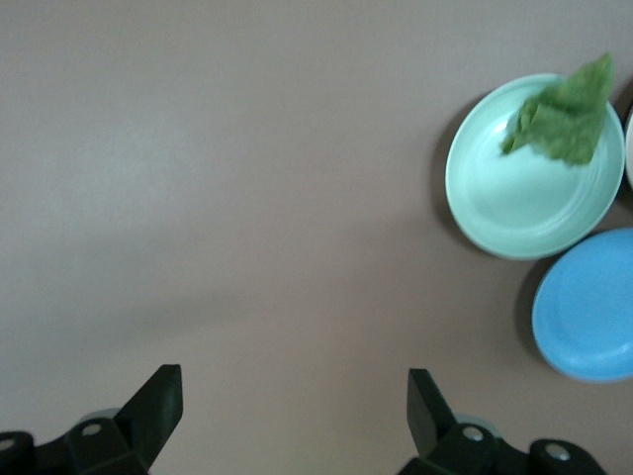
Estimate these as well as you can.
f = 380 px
1. Suppose a fan blew on the mint green plate at <524, 205> from the side that faces the centre of the picture. Which way would it get pushed, right or left?
Right.
2. Which way should a virtual pan shift the view, right or left, so that the green lettuce at <561, 119> drifts toward the edge?
Left.
3. If the next step is backing off from the green lettuce at <561, 119>, which way, right or left in the camera image, should the gripper head?
Left.
4. In a selfie-style mirrored version of this photo, is the mint green plate at <524, 205> on the left side?
Yes.
